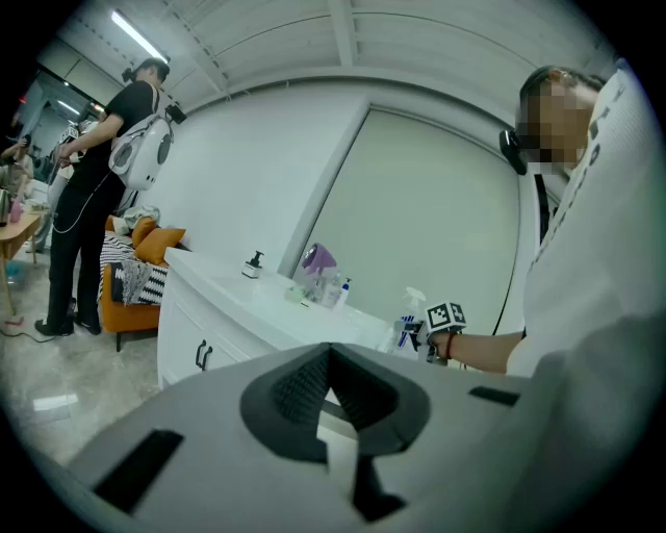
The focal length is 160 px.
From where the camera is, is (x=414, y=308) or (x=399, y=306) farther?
(x=399, y=306)

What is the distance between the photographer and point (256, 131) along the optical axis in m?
1.110

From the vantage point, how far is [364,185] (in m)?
1.048

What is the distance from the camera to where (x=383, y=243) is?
989mm

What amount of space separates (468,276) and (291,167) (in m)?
1.424

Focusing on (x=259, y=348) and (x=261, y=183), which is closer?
(x=259, y=348)

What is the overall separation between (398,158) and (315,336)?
4.375ft

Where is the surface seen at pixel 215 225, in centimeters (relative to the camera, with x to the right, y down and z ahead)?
(-90.8, -32.2, 103.8)

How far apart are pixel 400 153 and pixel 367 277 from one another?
101.1 cm

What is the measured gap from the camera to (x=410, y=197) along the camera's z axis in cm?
98.4

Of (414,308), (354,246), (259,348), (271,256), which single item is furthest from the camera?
(354,246)

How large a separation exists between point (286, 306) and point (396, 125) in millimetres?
1680

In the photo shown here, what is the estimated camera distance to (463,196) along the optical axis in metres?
0.914

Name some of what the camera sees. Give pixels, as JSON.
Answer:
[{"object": "backpack", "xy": [145, 153]}]

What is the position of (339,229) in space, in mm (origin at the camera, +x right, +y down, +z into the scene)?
(47, -253, 1047)

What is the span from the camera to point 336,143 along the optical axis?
3.046 feet

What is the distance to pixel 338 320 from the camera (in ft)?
2.263

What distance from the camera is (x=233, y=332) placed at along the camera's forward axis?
0.382m
